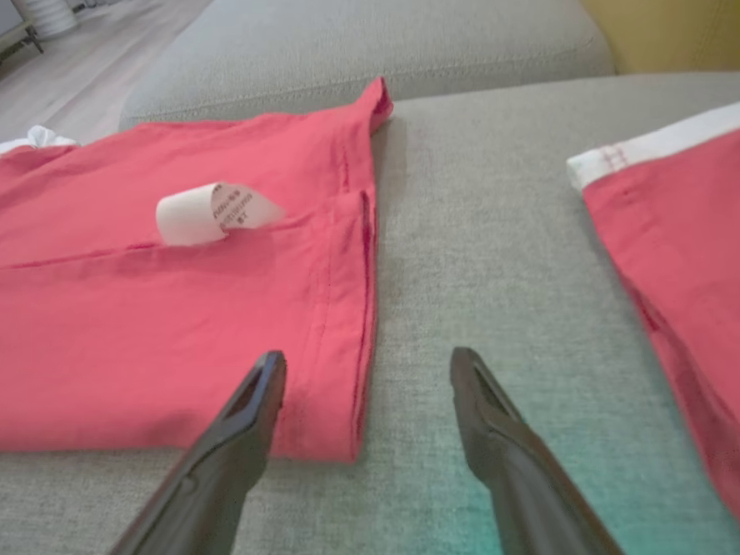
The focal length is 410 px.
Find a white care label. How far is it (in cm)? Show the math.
Pixel: (217, 212)
Opposite edges: (157, 228), (266, 197)
Apparent size = sqrt((266 - 157)**2 + (228 - 197)**2) = 113 px
Real size ~ 4.3 cm
Distance from the camera = focal length * real size / apparent size = 410 * 4.3 / 113 = 15.6 cm
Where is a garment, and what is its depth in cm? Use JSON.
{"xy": [79, 329], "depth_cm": 15.1}
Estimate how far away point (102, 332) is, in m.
0.149
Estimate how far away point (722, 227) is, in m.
0.117
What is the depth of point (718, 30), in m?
0.312
